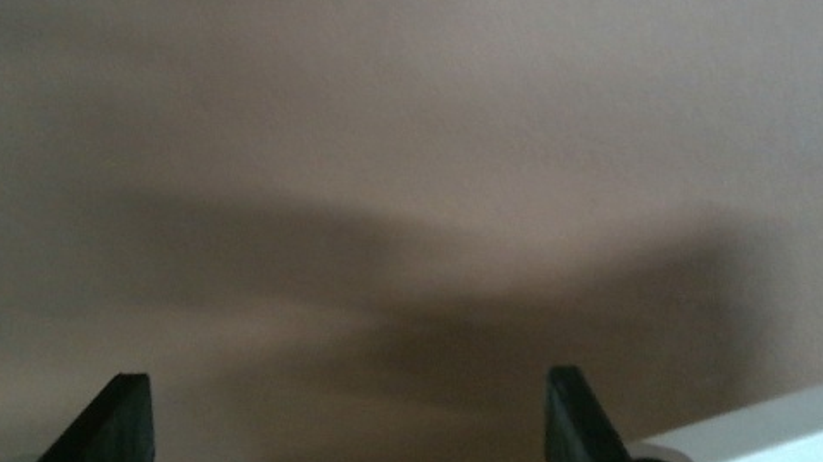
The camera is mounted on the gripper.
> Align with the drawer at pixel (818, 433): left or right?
Right, as far as I can tell.
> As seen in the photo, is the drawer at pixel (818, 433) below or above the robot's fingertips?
In the photo, the drawer at pixel (818, 433) is below the robot's fingertips.
